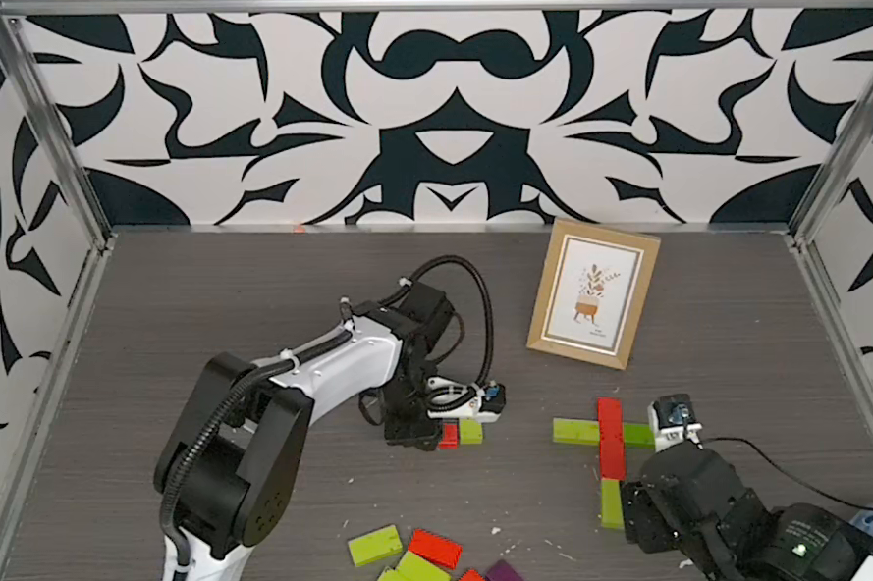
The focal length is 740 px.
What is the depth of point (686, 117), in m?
1.123
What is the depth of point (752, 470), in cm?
69.7
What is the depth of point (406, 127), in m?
1.124
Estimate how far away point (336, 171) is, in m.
1.182
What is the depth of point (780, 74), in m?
1.055
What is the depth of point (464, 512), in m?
0.928
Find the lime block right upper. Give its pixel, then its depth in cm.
(567, 431), 98.5 cm
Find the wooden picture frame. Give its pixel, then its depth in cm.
(592, 291), 103.5 cm
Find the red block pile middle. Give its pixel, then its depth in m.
(434, 548), 0.886 m
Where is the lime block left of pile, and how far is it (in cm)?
(378, 545), 89.1 cm
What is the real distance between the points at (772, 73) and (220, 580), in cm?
97.8
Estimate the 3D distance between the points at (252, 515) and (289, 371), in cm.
11.8
